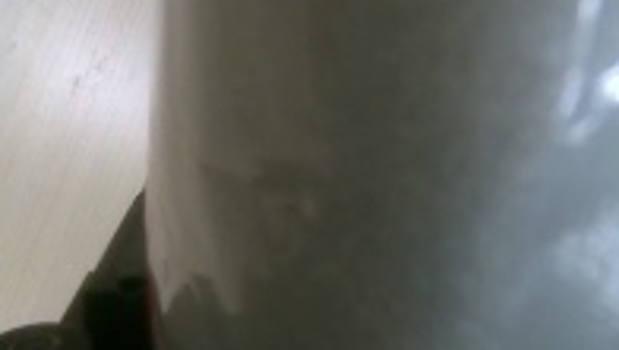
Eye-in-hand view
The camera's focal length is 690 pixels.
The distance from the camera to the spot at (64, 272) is 42.9 centimetres.
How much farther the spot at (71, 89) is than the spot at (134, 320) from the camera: 26.5 centimetres.
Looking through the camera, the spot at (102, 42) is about 35.8 centimetres away.
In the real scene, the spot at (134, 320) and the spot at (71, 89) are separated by 29.0 centimetres, point to point.
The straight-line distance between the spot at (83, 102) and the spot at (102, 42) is 3.3 centimetres.
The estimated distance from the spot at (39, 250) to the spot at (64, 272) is 5.6 centimetres.
